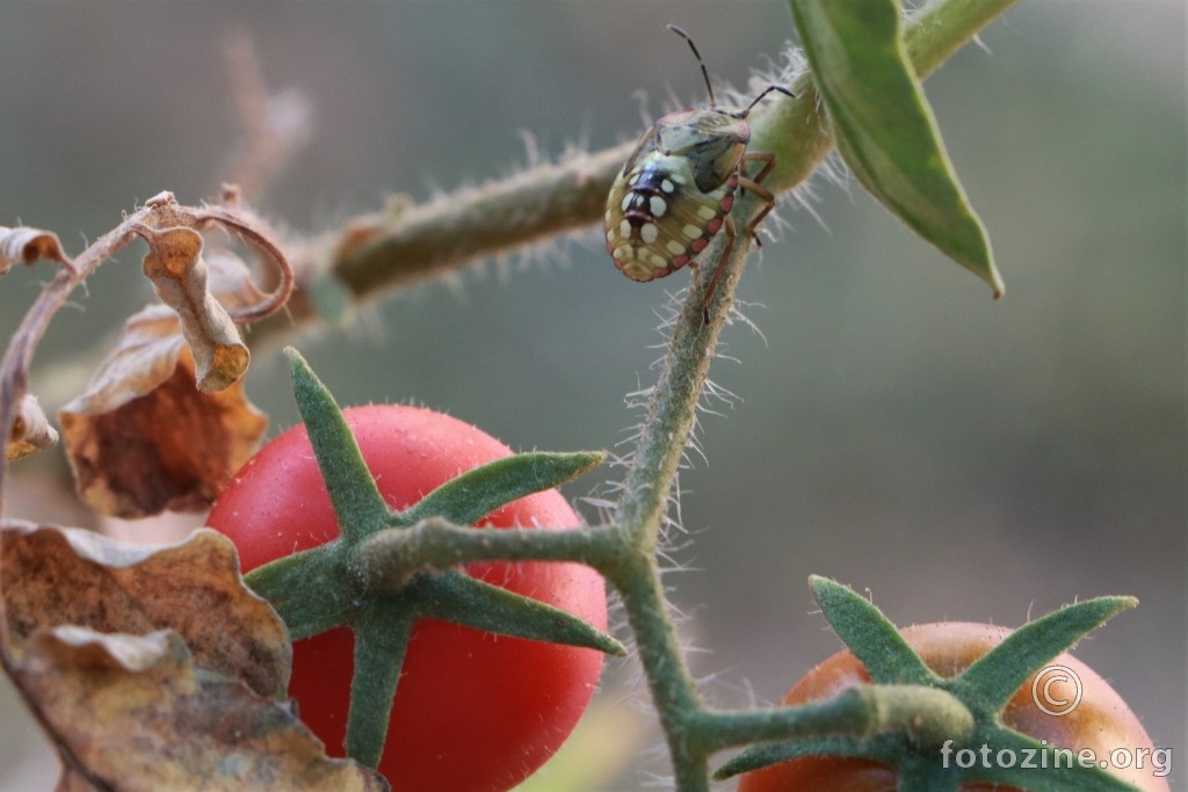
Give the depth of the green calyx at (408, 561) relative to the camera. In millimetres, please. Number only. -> 101
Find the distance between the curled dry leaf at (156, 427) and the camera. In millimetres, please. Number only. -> 132
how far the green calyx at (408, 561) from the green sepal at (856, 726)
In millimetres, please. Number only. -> 26
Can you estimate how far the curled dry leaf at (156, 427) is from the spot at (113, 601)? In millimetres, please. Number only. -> 34
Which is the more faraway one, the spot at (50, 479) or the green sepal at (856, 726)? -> spot at (50, 479)
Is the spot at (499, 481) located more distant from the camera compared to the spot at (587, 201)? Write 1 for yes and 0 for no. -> 0
